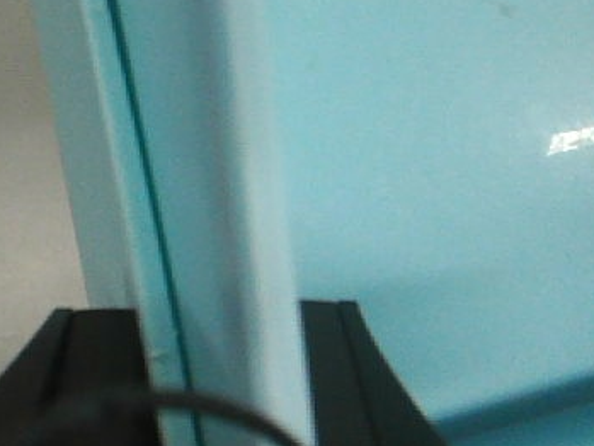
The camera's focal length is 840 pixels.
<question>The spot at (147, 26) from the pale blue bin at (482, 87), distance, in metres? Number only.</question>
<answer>0.10</answer>
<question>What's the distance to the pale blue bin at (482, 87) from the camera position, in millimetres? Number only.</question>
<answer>168</answer>
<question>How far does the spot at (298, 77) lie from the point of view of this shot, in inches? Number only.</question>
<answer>6</answer>
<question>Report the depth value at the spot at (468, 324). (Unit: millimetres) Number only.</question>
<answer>176</answer>
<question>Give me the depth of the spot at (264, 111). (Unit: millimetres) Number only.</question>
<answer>70</answer>
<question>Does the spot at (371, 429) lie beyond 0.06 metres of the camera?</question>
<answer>Yes</answer>
